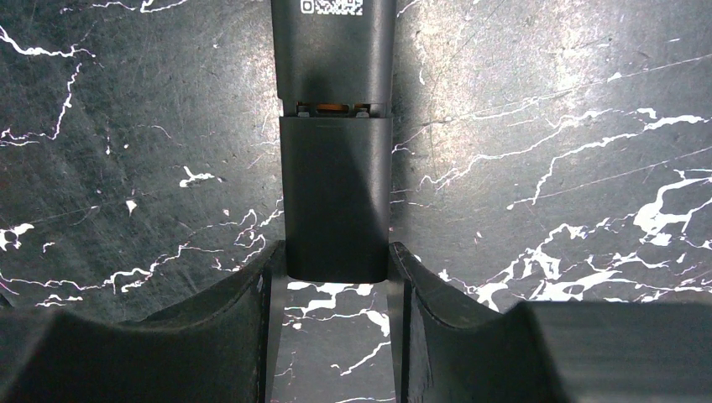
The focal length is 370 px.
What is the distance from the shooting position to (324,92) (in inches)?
4.69

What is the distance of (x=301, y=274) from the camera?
13.9 centimetres

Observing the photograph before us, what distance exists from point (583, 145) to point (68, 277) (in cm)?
24.4

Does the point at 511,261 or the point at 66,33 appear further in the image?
the point at 511,261

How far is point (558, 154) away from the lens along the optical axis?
14.2cm

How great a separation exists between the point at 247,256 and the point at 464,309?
121 millimetres

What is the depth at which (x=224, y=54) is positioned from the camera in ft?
0.43

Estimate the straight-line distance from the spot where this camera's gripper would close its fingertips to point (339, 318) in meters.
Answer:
0.06

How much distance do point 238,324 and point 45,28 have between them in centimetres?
13.1

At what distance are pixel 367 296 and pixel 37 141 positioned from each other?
0.516ft

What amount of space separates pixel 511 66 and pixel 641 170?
0.07 m

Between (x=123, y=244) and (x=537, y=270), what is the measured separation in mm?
195

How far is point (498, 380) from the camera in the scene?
47 millimetres

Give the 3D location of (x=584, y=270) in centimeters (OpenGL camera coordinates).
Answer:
(10.5, -3.0, -16.7)

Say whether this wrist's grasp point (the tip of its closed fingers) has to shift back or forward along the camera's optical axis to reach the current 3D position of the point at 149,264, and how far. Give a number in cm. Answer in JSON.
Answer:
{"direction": "forward", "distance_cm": 2.7}

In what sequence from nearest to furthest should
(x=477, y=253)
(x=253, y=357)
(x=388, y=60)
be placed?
(x=253, y=357) → (x=388, y=60) → (x=477, y=253)

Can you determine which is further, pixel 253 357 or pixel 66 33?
pixel 66 33

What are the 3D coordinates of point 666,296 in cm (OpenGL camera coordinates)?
(14.7, -4.3, -17.1)

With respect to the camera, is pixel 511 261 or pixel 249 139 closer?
pixel 249 139

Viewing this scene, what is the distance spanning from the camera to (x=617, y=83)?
5.07 inches

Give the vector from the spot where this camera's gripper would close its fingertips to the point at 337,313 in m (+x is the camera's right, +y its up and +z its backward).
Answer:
(-0.002, -0.037, -0.036)

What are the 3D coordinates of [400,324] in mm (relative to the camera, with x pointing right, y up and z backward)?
(14, -37, -114)

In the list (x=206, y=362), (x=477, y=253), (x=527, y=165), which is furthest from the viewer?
(x=477, y=253)

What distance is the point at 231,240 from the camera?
0.548 feet

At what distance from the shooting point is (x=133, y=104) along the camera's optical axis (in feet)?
0.46

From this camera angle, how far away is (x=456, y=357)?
5.4 centimetres

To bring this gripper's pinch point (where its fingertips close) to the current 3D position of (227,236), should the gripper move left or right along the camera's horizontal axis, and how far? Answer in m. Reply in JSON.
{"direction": "left", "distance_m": 0.051}
